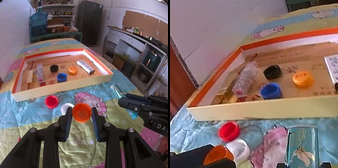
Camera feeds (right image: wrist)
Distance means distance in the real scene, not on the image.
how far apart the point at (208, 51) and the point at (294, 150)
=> Around 47.6 cm.
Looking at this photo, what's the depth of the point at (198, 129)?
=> Around 30.8 cm.
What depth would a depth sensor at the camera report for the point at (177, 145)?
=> Around 30.1 cm.
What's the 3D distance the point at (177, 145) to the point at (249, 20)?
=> Around 59.6 cm.
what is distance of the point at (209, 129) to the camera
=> Around 28.4 cm.
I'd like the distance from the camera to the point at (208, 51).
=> Around 54.0 cm.
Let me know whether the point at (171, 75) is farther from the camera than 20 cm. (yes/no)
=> Yes.
